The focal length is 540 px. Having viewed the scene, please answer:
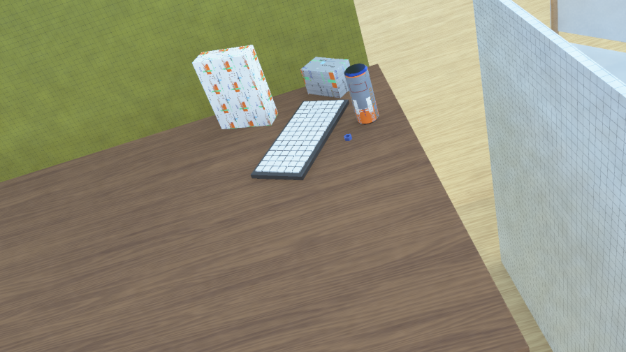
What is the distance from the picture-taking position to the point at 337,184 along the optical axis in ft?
3.657

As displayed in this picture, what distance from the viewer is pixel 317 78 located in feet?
4.595

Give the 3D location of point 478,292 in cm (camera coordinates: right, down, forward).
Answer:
(24.6, 17.3, 81.1)

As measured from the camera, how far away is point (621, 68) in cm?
195.4

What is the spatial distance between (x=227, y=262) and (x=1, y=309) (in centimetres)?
48.7

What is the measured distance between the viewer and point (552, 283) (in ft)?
4.849

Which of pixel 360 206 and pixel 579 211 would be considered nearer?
pixel 360 206

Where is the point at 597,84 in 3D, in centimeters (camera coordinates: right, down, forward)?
(47.8, -15.3, 91.3)

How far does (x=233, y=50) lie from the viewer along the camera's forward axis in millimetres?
1313

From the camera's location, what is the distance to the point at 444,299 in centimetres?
81.7

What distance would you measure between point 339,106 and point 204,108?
28.05 inches

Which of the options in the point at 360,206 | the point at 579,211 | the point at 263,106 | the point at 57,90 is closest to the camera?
the point at 360,206

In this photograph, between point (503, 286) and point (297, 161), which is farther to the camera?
point (503, 286)

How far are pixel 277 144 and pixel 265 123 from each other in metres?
0.138

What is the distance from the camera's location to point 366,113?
1.239m

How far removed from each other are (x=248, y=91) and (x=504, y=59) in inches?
24.81

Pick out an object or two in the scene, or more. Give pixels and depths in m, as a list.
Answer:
- keyboard (300, 140): 1.256 m
- box (325, 77): 1.377 m
- can (361, 93): 1.209 m

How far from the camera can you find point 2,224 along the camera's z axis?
4.488ft
